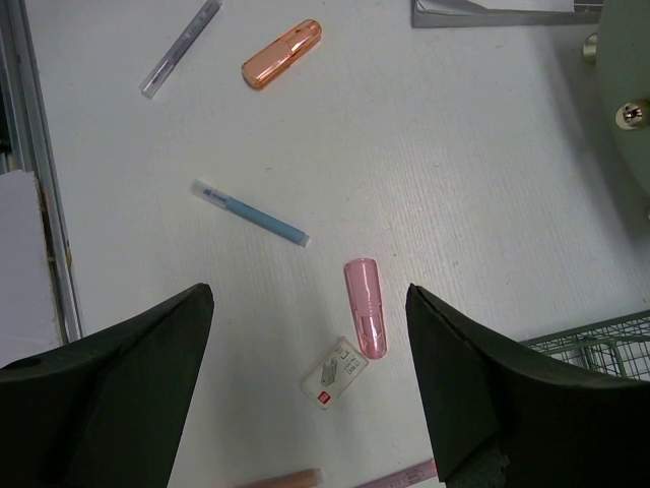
Someone meant to say 'the left one' of the blue pen at (201,190) and the pink pen at (418,473), as the camera sees them, but said 'the right one' by mistake. Which did they intend, the pink pen at (418,473) or the blue pen at (201,190)? Answer: The blue pen.
To hold on to the blue pen at (201,190) for as long as possible while panning, which way should the camera go, right or left? Answer: Left.
Measuring distance in pixels from the image's bottom edge, which of the blue pen at (201,190) or the pink pen at (418,473) is farther? Answer: The blue pen.
In pixel coordinates where y counts downward from the top row, which of the blue pen at (201,190) or the pink pen at (418,473) has the smaller y value? Answer: The blue pen.
